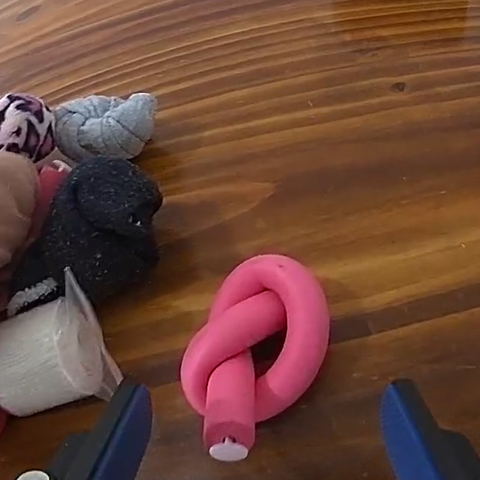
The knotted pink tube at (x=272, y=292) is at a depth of 16.6 centimeters.
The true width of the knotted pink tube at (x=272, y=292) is 4.1 centimeters.
